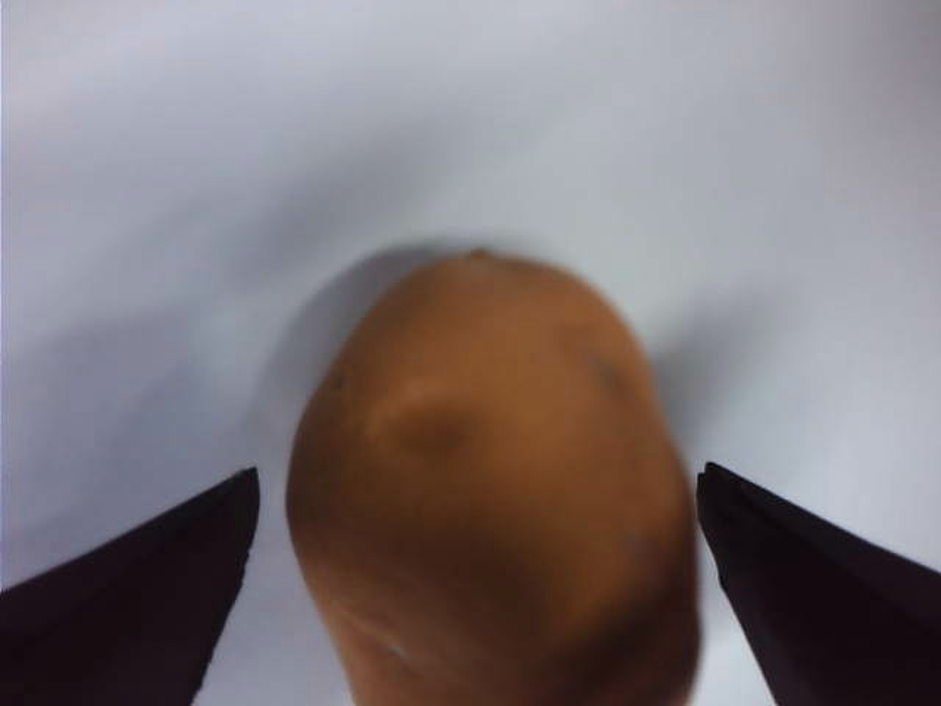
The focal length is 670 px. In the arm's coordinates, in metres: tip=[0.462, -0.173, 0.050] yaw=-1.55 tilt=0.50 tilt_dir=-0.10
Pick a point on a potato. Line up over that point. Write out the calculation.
Potato: pixel (493, 487)
Where the gripper would land: (481, 488)
Gap right in the picture ≈ 0.001 m
Gap up in the picture ≈ 0.001 m
Picture right, in the arm's axes = (cos(yaw), sin(yaw)) = (cos(-1.55), sin(-1.55)) = (0.021, -1.000)
Picture up, in the arm's axes = (-sin(yaw), cos(yaw)) = (1.000, 0.021)
Move = gap right * picture right + gap up * picture up = 0.001 * (0.021, -1.000) + 0.001 * (1.000, 0.021) = (0.001, -0.001) m
New position = tip + move = (0.462, -0.173) + (0.001, -0.001) = (0.463, -0.174) m
Distance to move = sqrt(0.001^2 + (-0.001)^2) = 0.001 m
Lined up before the move (within 0.02 m)? 0.001 < 0.02, so yes
